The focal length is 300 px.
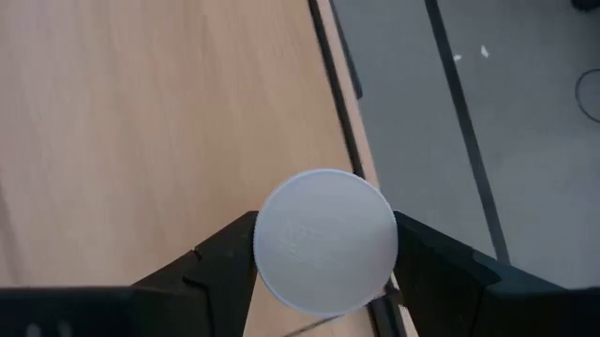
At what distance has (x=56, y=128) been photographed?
0.166 metres

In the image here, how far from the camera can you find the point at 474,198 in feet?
4.251

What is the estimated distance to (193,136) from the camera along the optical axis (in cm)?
18.5

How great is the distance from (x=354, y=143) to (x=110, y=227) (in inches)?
6.49

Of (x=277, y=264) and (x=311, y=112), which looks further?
(x=311, y=112)

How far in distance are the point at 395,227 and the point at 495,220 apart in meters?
1.487

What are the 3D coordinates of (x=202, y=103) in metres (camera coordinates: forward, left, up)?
(0.189, 0.059, 0.042)

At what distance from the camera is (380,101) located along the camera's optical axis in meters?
1.213

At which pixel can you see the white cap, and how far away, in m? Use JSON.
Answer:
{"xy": [326, 240], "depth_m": 0.090}

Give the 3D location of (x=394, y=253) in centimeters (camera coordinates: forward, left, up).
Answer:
(9.3, -2.9, -2.5)

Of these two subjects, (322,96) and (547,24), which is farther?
(547,24)

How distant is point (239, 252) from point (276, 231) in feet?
0.047

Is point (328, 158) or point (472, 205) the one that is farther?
point (472, 205)

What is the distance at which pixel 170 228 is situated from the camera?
0.177 m

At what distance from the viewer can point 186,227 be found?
7.07 inches

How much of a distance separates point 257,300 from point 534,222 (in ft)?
5.396

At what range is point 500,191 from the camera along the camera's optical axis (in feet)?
4.391

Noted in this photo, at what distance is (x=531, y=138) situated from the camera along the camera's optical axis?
1409 millimetres
